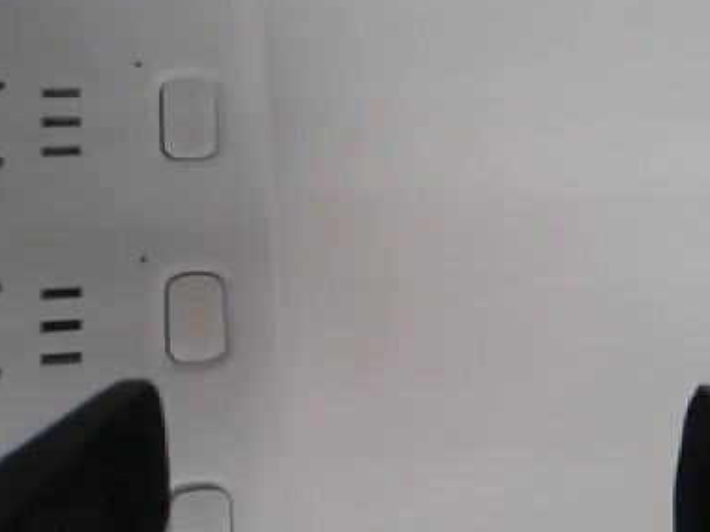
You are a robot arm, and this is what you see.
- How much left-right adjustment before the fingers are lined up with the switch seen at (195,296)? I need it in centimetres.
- left by 4.5 centimetres
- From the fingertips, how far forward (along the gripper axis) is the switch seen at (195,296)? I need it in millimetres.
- about 73 millimetres
